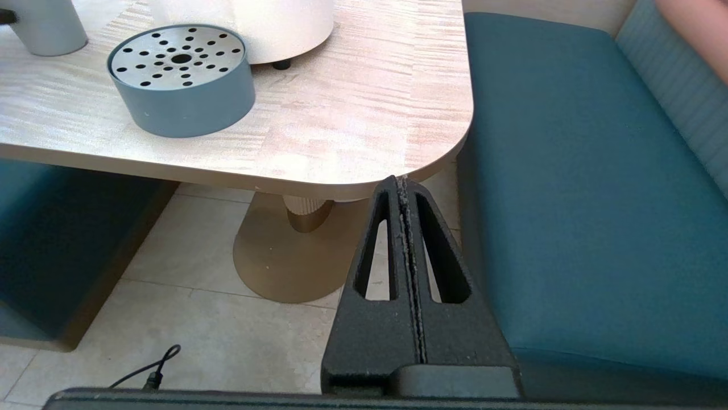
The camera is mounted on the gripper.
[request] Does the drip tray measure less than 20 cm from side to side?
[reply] Yes.
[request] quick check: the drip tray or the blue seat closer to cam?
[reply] The drip tray.
